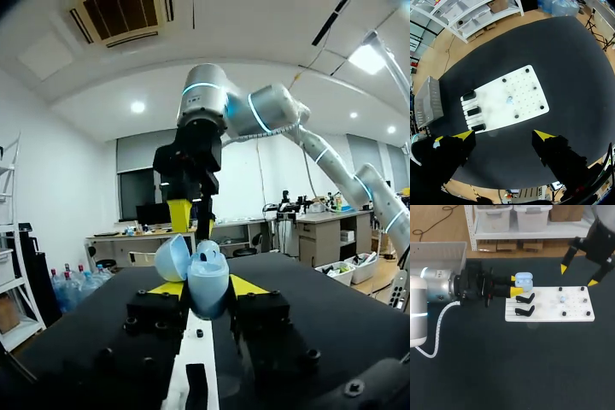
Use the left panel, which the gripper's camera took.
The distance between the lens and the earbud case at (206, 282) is 0.10 metres.
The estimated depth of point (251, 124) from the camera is 0.35 metres.
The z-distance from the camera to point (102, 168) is 2.93 metres.
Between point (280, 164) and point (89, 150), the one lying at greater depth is point (280, 164).
